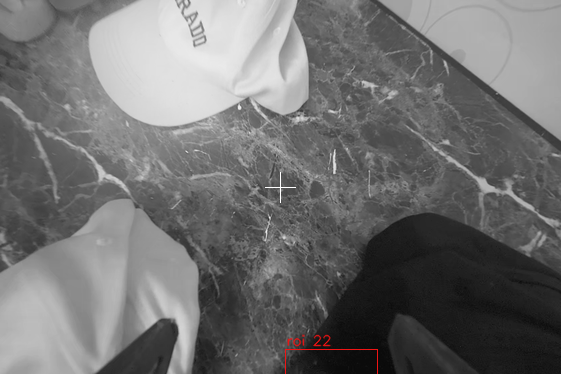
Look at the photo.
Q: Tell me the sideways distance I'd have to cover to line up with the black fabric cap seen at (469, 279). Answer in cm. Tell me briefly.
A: Close to 10.7 centimetres right.
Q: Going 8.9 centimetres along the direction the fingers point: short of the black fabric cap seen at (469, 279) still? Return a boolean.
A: False
